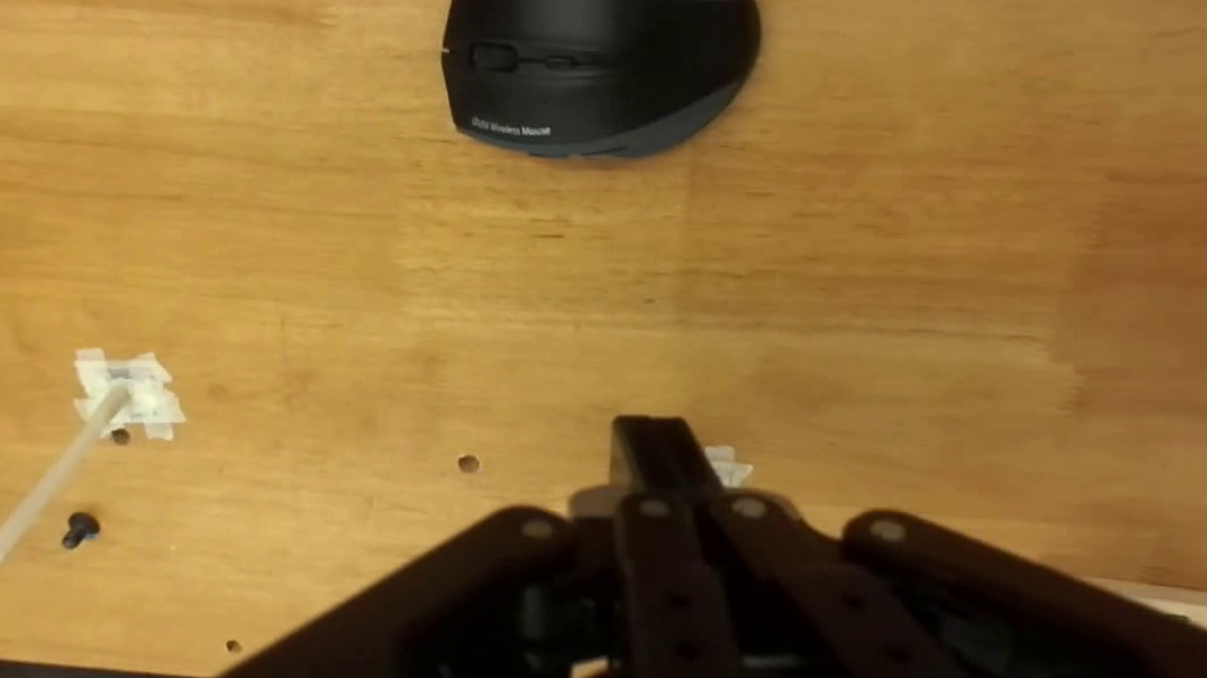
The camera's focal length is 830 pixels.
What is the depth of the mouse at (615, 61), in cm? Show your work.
Real size ≈ 10.4 cm
Edges: (441, 61), (755, 61)
Apparent size = 755 − 441 = 314 px
Depth = focal length × real size ÷ apparent size = 830 × 10.4 ÷ 314 = 27.5 cm
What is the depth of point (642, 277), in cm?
32.4
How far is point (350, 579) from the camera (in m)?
0.41
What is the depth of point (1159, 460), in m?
0.34
